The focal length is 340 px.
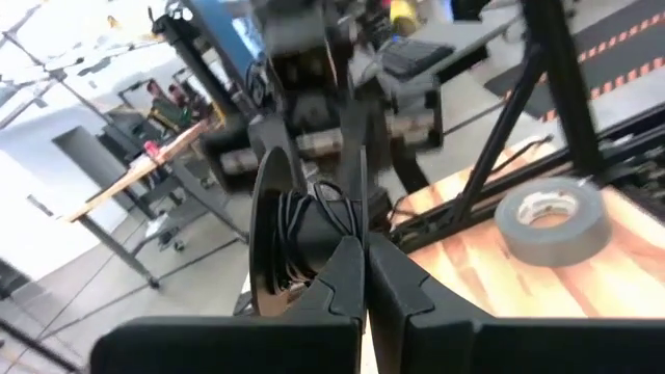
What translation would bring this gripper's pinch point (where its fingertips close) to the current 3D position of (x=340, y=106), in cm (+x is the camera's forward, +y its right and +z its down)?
(13.7, -0.6, -8.0)

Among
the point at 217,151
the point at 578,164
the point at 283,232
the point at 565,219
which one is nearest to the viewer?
the point at 283,232

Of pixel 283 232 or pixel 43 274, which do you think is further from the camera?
pixel 43 274

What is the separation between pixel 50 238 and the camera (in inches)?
185.78

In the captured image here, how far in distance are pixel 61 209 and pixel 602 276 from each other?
606.5 centimetres

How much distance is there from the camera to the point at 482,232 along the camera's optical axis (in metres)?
0.57

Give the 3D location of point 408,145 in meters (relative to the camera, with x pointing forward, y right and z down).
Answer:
(0.267, 0.058, -0.035)

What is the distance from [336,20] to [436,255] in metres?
0.46

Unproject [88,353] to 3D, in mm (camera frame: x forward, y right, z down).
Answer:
(2768, -2050, 1360)

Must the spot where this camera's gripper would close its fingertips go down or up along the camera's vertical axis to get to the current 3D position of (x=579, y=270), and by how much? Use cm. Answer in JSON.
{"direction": "down", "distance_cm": 8.5}

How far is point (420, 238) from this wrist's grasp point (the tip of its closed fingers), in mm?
535

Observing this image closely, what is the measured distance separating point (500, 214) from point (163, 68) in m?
5.06

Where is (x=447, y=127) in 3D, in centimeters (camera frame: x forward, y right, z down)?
(259.2, 86.4, -48.6)

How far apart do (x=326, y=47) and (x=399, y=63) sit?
0.83 metres

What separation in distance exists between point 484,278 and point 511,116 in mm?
245

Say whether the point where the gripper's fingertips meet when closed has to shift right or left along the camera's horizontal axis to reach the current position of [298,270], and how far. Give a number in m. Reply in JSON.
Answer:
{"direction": "left", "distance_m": 0.024}

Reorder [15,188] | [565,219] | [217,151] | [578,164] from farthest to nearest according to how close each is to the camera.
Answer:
[15,188], [578,164], [565,219], [217,151]

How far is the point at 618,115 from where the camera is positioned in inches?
65.52

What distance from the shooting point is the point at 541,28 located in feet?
1.44

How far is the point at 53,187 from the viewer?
15.336 ft

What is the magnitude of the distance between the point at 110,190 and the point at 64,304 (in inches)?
89.37

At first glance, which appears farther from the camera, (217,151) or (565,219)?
(565,219)

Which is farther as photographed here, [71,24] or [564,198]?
[71,24]

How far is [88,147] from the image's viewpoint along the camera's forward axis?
4.48 m

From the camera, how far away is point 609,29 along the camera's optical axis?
2.38 metres

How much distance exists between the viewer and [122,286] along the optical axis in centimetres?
352.3

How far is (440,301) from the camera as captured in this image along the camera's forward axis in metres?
0.06
